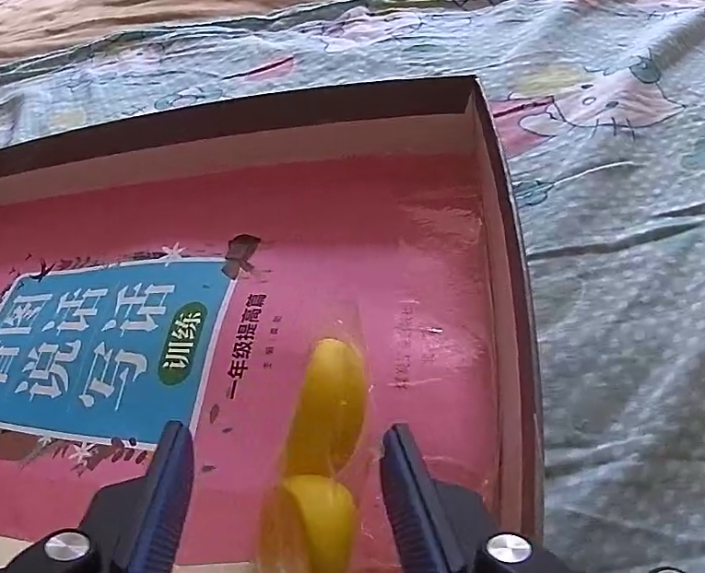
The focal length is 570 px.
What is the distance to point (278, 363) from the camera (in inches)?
7.20

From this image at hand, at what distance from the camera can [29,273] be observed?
0.244 metres

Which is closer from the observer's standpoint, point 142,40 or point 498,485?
point 498,485

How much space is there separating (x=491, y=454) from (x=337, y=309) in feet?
0.244

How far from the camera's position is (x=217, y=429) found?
17.0 cm

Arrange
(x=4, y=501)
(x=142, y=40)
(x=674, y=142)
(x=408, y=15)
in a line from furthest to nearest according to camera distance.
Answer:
(x=142, y=40)
(x=408, y=15)
(x=674, y=142)
(x=4, y=501)

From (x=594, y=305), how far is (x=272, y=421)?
0.372ft

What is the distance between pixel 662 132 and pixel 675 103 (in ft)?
0.102

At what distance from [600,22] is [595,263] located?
220 mm

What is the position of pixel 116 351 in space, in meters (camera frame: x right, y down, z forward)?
(-0.087, 0.024, 0.196)

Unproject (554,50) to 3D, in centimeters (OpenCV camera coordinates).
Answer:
(12.2, -13.8, 29.8)

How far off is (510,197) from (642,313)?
62mm

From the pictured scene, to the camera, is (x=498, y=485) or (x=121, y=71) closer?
(x=498, y=485)

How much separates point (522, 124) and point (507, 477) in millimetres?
180

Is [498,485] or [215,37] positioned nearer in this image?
[498,485]

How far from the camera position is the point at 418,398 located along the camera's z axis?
6.57 inches

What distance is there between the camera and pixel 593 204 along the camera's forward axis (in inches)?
8.25

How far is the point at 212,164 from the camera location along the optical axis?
0.262 meters

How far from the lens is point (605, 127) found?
0.237 meters

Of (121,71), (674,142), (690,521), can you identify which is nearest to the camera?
(690,521)

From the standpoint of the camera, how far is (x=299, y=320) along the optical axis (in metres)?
0.194

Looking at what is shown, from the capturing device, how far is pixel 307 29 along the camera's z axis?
383 millimetres

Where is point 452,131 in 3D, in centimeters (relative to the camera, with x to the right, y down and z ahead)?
(4.4, -6.7, 23.7)
